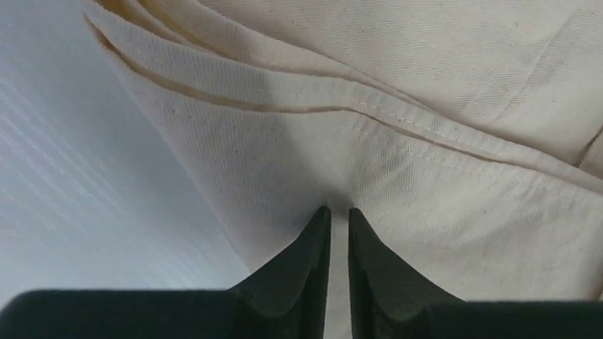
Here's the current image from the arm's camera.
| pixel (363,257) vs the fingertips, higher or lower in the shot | lower |
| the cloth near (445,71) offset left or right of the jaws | 3.5 cm to the right |
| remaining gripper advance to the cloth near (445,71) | 2.5 cm |
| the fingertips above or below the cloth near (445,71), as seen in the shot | below |
